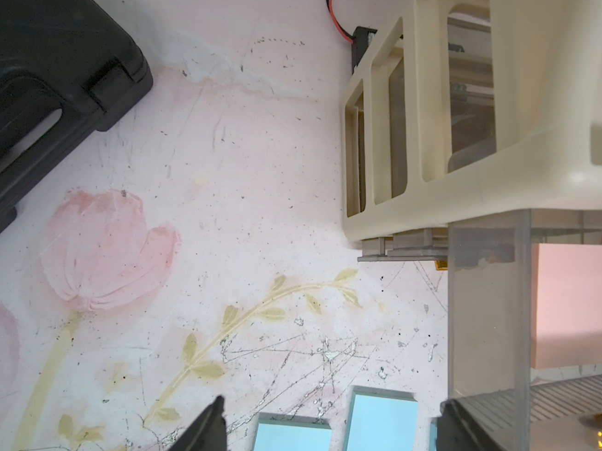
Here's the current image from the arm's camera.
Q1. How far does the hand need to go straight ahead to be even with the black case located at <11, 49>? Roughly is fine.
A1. 20 centimeters

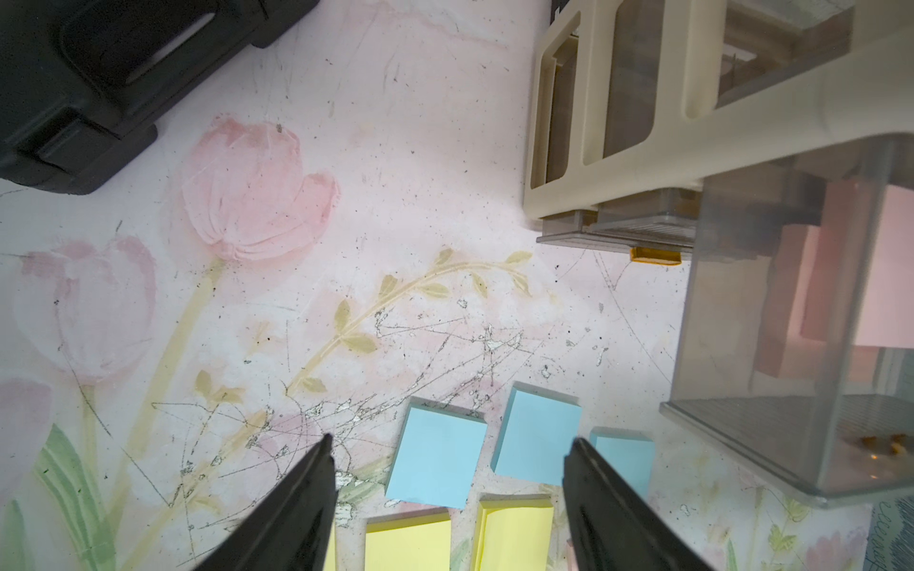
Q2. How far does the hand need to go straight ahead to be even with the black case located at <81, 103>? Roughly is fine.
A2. 14 centimeters

